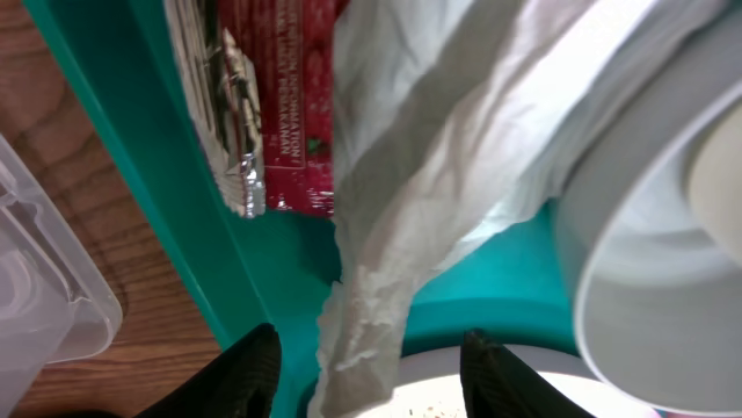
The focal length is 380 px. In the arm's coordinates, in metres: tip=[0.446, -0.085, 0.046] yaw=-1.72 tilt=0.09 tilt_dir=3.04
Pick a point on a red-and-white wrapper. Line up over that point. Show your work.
Red-and-white wrapper: pixel (295, 116)
Where the gripper would land: (369, 343)
Offset right in the image ≈ -0.017 m
Offset up in the image ≈ 0.053 m
Image right, in the arm's axes = (cos(yaw), sin(yaw)) = (cos(-1.72), sin(-1.72)) = (-0.149, -0.989)
Image up, in the arm's axes = (-sin(yaw), cos(yaw)) = (0.989, -0.149)
Move = offset right * image right + offset up * image up = -0.017 * (-0.149, -0.989) + 0.053 * (0.989, -0.149) = (0.055, 0.009) m
Goal = tip + move = (0.446, -0.085) + (0.055, 0.009) = (0.501, -0.076) m
Length of the move = sqrt(0.055^2 + 0.009^2) = 0.056 m
Lined up to begin with (within 0.02 m)? 0.056 >= 0.02, so no
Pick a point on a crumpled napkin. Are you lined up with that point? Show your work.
Crumpled napkin: pixel (371, 314)
Where the gripper would land: (369, 343)
Offset right in the image ≈ 0.000 m
Offset up in the image ≈ 0.012 m
Image right, in the arm's axes = (cos(yaw), sin(yaw)) = (cos(-1.72), sin(-1.72)) = (-0.149, -0.989)
Image up, in the arm's axes = (-sin(yaw), cos(yaw)) = (0.989, -0.149)
Move = offset right * image right + offset up * image up = 0.000 * (-0.149, -0.989) + 0.012 * (0.989, -0.149) = (0.012, -0.002) m
Goal = tip + move = (0.446, -0.085) + (0.012, -0.002) = (0.458, -0.087) m
Length of the move = sqrt(0.012^2 + (-0.002)^2) = 0.012 m
Lined up (within 0.02 m)? 0.012 < 0.02, so yes
